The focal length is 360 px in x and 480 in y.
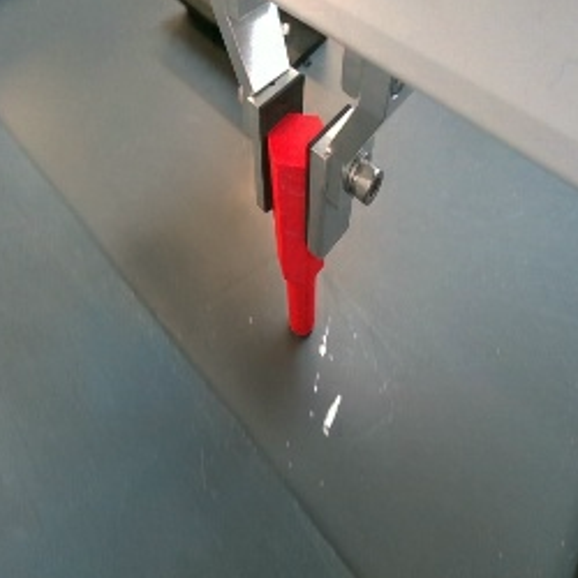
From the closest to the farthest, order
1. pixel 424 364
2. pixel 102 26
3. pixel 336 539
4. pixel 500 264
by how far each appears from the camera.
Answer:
pixel 336 539 → pixel 424 364 → pixel 500 264 → pixel 102 26

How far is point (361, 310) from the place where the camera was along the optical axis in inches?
8.51

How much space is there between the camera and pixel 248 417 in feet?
0.629

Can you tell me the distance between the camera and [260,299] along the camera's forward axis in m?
0.218

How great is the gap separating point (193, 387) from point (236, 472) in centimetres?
4.1

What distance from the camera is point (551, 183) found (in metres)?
0.256

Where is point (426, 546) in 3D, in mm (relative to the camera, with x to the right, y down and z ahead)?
(65, 91, 170)

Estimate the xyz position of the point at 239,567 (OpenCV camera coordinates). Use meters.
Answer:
(-0.018, 0.077, 0.132)

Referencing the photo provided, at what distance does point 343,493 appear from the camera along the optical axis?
7.02 inches

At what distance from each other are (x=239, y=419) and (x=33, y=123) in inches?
9.47

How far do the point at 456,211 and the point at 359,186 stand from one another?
160 mm

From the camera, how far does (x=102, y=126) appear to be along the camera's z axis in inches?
10.70

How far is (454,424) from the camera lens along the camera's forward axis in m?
0.192

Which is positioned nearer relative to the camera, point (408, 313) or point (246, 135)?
point (408, 313)

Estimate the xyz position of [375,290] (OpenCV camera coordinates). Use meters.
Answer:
(0.053, 0.001, 0.222)

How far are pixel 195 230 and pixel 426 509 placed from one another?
7.08 inches

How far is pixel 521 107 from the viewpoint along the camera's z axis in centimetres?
6.1

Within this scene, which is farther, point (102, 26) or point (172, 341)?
point (102, 26)

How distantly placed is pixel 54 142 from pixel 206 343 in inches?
6.99

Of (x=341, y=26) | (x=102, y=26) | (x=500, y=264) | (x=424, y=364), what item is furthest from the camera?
(x=102, y=26)

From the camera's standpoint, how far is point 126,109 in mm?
279

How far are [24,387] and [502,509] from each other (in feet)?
0.707
